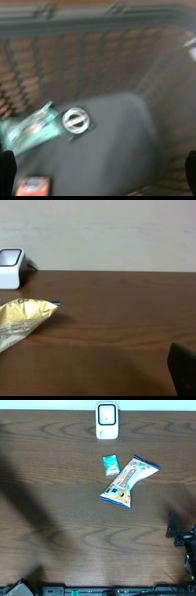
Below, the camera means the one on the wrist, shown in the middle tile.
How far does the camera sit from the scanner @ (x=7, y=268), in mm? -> Around 452 millimetres
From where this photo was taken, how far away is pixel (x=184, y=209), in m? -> Around 0.536 metres
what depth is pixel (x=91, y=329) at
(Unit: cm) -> Around 35.8 centimetres
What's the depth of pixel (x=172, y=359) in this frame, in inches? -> Around 3.8 inches
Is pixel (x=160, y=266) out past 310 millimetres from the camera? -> Yes
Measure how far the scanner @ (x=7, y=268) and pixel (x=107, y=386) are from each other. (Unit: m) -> Around 0.384 metres
